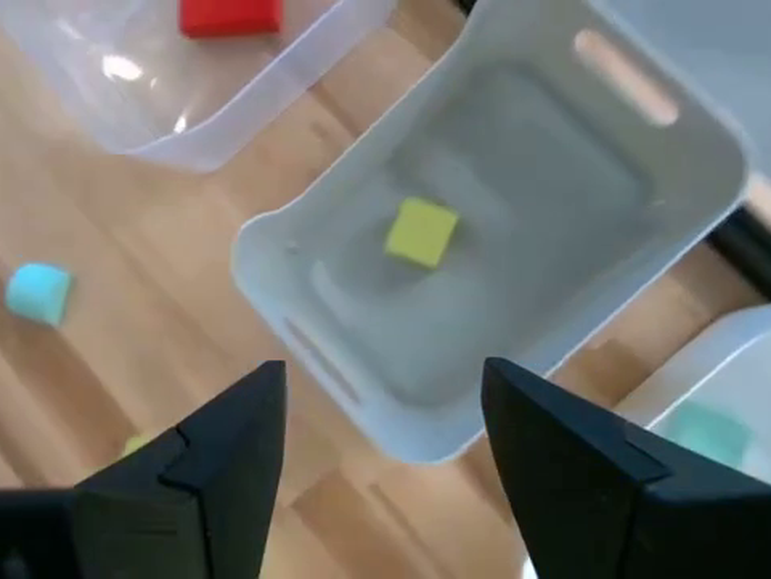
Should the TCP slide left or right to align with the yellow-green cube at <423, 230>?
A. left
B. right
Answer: B. right
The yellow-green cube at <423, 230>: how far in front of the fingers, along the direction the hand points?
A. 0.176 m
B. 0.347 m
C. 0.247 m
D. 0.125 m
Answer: A. 0.176 m
